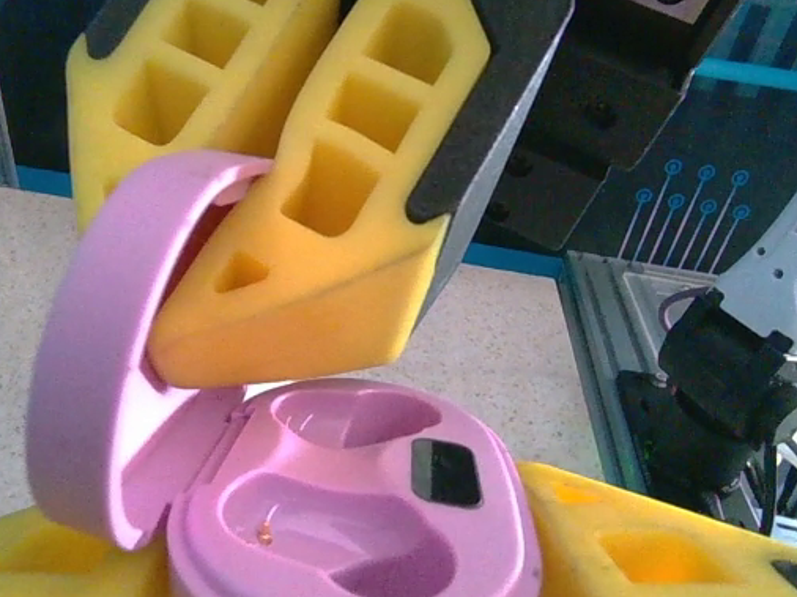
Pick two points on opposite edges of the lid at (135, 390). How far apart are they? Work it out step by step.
True size: about 3.7 cm
Opposite edges: (111, 540), (175, 155)
Size in pixels = sqrt((175 - 111)^2 + (540 - 155)^2) = 390 px
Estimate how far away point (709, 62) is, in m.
0.607
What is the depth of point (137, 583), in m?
0.061
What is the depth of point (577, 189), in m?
0.124
